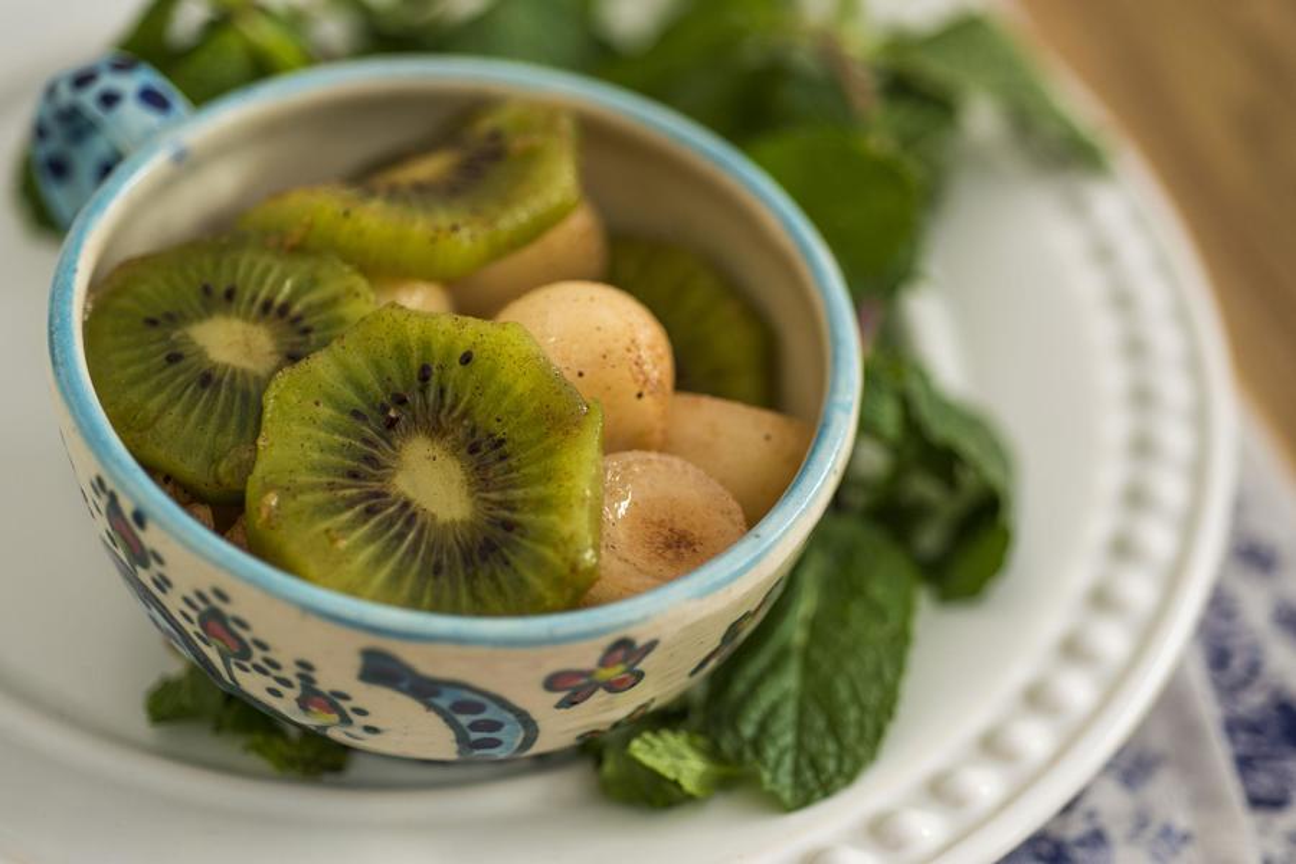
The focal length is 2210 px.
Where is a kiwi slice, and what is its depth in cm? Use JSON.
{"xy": [431, 470], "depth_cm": 28.6}
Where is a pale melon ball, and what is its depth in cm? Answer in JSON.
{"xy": [605, 356], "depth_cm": 30.2}
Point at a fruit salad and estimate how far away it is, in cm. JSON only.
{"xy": [448, 383], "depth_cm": 28.8}
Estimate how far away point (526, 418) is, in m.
0.28
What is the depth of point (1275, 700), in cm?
36.3
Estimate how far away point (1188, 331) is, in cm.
39.2
